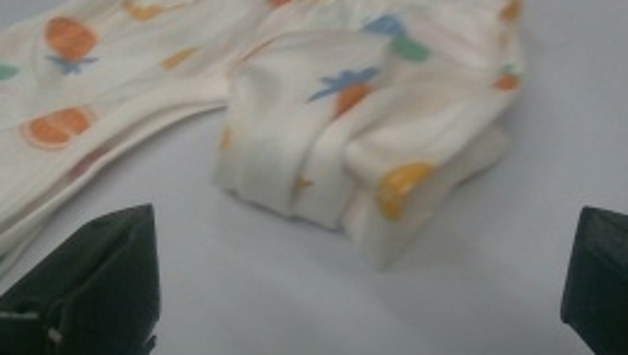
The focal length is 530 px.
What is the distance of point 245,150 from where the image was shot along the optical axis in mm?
189

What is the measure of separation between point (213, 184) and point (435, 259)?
9.0cm

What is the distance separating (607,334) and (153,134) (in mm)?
194

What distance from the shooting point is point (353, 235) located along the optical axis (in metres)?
0.19

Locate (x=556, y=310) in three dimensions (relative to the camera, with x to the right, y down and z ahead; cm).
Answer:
(7.5, 4.1, 16.1)

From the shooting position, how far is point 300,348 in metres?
0.16

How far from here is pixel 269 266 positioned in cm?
18.1

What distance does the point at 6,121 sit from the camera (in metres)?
0.25

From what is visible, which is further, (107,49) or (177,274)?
(107,49)

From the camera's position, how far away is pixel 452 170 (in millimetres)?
192

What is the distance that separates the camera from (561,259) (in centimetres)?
17.2

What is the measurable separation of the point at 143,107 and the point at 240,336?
4.86 inches

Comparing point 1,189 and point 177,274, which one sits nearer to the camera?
point 177,274

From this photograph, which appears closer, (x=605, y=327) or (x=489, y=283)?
(x=605, y=327)

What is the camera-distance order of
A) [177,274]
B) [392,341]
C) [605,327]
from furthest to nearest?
[177,274]
[392,341]
[605,327]

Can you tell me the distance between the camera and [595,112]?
214 millimetres

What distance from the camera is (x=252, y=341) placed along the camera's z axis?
0.16 m

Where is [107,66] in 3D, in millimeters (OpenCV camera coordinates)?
(-104, -56, 265)

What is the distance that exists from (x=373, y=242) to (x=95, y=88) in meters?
0.16

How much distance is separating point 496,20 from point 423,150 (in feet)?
0.31

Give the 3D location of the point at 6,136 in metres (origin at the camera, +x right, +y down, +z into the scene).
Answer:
(-0.139, -0.018, 0.236)

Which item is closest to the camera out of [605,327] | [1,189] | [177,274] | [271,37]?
[605,327]

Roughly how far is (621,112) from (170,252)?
0.18 m
